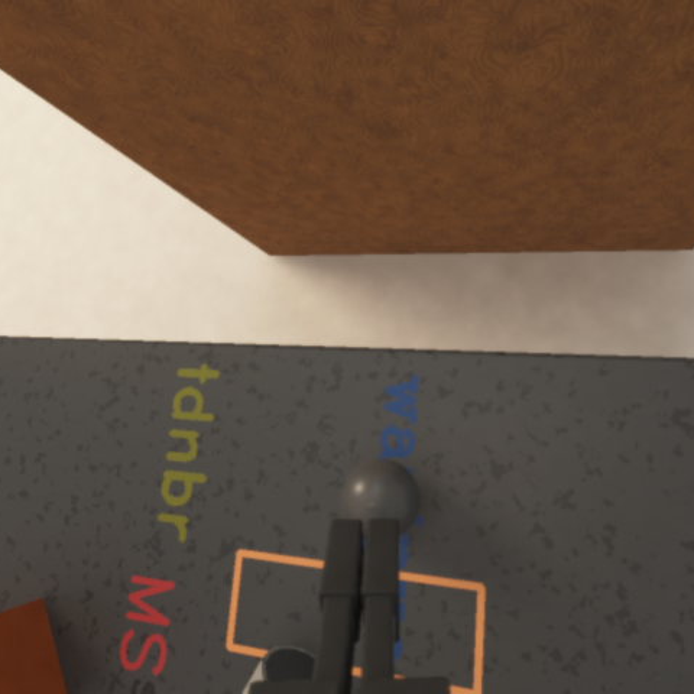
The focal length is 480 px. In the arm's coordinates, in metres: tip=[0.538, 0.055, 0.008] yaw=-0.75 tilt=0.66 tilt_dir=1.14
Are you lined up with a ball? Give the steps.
Ball: at (380, 493)
Where the gripper would land, going straight down: (392, 522)
Gap right in the picture ≈ -0.004 m
Gap up in the picture ≈ 0.010 m
Picture right, in the arm's axes = (cos(yaw), sin(yaw)) = (cos(-0.75), sin(-0.75)) = (0.732, -0.682)
Picture up, in the arm's axes = (-sin(yaw), cos(yaw)) = (0.682, 0.732)
Move = gap right * picture right + gap up * picture up = -0.004 * (0.732, -0.682) + 0.010 * (0.682, 0.732) = (0.004, 0.010) m
Goal = tip + move = (0.538, 0.055) + (0.004, 0.010) = (0.542, 0.065) m
Distance to move = sqrt(0.004^2 + 0.010^2) = 0.011 m
Lined up (within 0.02 m)? 0.011 < 0.02, so yes
